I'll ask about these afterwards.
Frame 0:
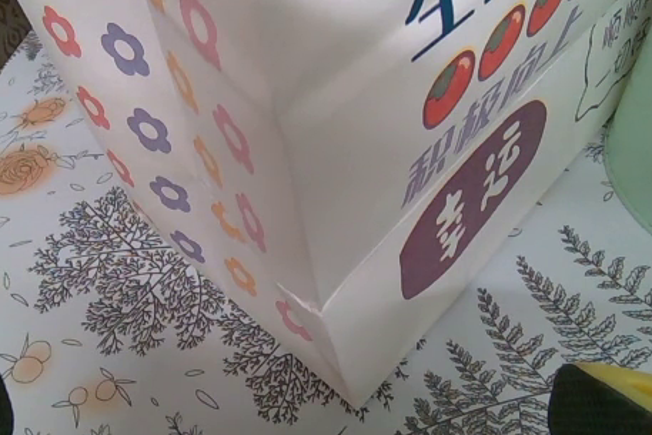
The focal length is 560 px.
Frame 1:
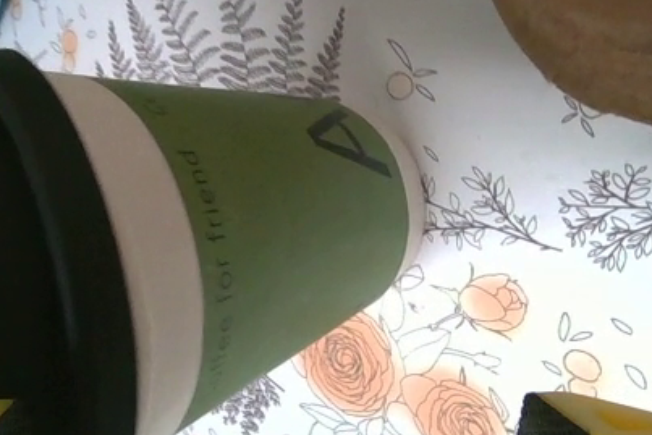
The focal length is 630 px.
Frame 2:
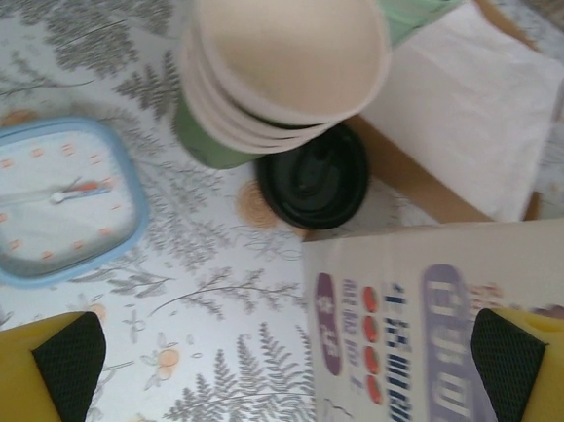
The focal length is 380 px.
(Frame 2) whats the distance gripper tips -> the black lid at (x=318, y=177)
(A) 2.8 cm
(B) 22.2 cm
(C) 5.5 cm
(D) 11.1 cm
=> B
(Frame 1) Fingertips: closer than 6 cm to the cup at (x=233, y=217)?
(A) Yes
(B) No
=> A
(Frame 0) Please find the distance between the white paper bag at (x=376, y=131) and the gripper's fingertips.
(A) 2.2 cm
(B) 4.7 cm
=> B
